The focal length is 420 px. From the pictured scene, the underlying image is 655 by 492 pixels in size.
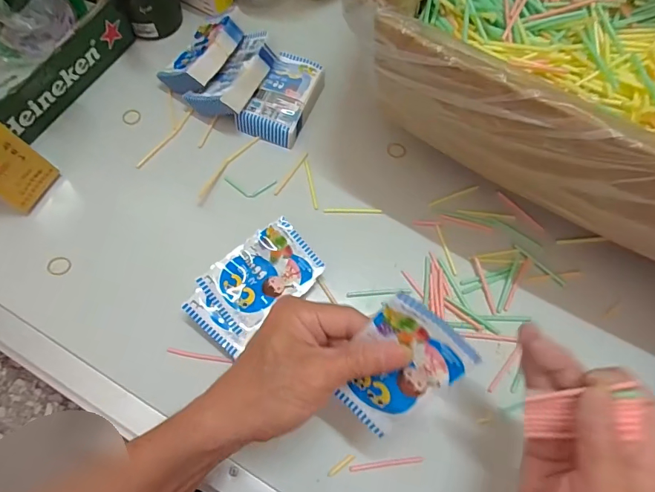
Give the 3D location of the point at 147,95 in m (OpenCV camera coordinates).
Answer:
(-0.212, -0.177, 0.492)

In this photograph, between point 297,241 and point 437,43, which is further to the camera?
point 297,241

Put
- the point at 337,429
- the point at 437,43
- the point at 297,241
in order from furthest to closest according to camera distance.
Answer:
1. the point at 297,241
2. the point at 337,429
3. the point at 437,43

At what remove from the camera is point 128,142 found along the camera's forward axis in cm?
46.6

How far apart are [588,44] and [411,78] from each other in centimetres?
17.5

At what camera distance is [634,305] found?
1.460 feet

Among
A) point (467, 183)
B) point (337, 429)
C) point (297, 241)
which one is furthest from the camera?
point (467, 183)

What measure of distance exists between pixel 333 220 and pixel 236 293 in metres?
0.131

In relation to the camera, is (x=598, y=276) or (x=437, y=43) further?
(x=598, y=276)

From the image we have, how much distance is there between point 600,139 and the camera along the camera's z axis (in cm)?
27.5

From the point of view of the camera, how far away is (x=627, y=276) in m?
0.435

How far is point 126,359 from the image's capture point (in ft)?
1.583

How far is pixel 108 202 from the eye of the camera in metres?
0.460

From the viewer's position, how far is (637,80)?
351 millimetres

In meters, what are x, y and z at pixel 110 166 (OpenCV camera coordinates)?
(-0.237, -0.086, 0.458)

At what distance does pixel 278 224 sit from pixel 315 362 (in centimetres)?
17.8

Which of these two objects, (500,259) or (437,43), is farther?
(500,259)

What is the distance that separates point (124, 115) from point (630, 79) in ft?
1.650

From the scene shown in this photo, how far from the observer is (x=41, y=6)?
0.377m

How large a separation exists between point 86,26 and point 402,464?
0.535 meters

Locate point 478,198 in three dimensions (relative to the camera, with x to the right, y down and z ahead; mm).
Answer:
(167, -52, 464)

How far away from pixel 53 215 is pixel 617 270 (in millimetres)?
595

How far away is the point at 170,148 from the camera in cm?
46.9
